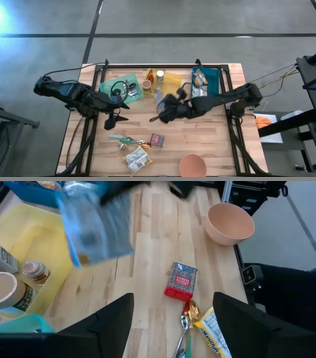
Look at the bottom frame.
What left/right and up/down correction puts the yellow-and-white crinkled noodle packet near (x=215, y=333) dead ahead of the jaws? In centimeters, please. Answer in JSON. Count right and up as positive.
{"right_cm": 11.2, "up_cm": -19.4}
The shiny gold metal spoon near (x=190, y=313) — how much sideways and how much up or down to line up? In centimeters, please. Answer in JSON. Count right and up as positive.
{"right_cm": 6.4, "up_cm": -17.4}
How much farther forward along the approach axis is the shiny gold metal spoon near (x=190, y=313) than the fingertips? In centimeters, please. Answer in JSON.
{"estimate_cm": 23.1}
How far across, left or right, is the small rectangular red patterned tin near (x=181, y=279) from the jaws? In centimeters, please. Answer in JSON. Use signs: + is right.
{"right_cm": 4.3}
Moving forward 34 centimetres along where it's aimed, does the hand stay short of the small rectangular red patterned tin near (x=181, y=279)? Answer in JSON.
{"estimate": false}
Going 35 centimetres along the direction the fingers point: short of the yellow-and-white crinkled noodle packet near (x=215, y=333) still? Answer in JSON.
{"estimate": false}
